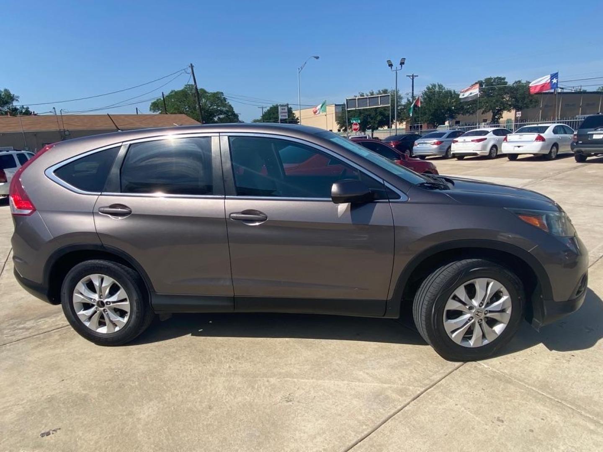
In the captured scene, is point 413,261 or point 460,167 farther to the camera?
point 460,167

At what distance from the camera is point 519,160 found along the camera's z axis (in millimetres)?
18547

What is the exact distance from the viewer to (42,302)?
14.6ft

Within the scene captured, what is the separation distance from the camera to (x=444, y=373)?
9.54 ft

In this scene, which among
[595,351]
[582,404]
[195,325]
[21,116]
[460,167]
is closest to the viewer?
[582,404]

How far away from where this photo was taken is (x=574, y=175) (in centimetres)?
1261

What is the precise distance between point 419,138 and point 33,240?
904 inches

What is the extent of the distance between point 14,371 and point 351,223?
279cm

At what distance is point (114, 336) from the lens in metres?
3.38

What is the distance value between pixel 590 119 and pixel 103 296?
18.3m

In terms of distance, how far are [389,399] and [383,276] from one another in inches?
32.0

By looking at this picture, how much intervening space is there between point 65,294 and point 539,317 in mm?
3672

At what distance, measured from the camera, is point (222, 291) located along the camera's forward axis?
3.16m

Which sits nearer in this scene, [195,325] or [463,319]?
[463,319]

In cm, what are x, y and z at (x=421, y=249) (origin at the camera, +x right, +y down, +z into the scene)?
(84, 17, 287)

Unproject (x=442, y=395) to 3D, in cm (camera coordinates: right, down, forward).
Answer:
(92, 110, 267)

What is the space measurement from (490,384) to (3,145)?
54.9m

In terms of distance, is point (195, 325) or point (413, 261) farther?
point (195, 325)

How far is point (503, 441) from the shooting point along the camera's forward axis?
2277mm

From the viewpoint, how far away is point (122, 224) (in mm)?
3129

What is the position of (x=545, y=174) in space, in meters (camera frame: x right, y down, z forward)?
(7.96, -1.68, 13.37)

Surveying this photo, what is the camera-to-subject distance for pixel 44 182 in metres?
3.33

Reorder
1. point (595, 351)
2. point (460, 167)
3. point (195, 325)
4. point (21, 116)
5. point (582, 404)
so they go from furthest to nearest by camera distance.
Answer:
point (21, 116), point (460, 167), point (195, 325), point (595, 351), point (582, 404)
